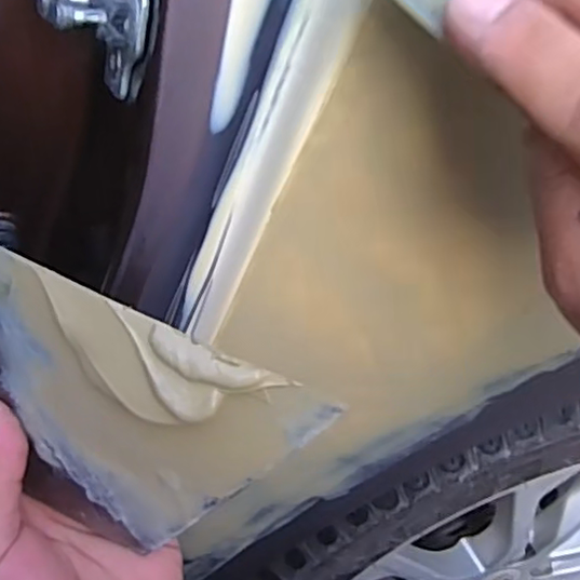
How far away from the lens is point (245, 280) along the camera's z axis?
286 millimetres

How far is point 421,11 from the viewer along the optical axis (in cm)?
20.0

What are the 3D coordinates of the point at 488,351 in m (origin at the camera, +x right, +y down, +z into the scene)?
(0.094, 0.032, 0.360)

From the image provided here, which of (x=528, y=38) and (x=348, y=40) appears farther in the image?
(x=348, y=40)

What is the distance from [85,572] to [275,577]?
1.058 feet

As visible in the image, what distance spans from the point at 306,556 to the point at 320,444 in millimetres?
213

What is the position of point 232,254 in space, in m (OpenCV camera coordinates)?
(-0.026, -0.014, 0.286)

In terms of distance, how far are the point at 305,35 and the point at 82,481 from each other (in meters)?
0.18

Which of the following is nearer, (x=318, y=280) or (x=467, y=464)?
(x=318, y=280)

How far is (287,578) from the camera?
536mm

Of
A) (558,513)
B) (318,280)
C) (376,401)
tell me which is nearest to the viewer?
(318,280)

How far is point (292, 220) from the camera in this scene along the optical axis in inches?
10.84

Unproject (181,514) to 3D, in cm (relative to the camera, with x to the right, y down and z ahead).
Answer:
(-4.0, 8.2, 23.4)

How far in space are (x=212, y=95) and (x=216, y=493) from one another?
0.506 ft

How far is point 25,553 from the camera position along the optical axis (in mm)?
221

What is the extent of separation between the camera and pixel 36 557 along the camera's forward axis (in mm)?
223

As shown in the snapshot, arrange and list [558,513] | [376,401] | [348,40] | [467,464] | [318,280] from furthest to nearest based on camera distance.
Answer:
[558,513] > [467,464] > [376,401] > [318,280] > [348,40]

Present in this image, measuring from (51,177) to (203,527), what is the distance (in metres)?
0.22

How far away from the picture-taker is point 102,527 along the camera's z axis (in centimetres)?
25.5

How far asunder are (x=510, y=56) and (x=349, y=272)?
0.13 meters

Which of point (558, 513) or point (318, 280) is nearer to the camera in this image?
point (318, 280)

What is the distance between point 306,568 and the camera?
0.53m

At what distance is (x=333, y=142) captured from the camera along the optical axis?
26.2cm
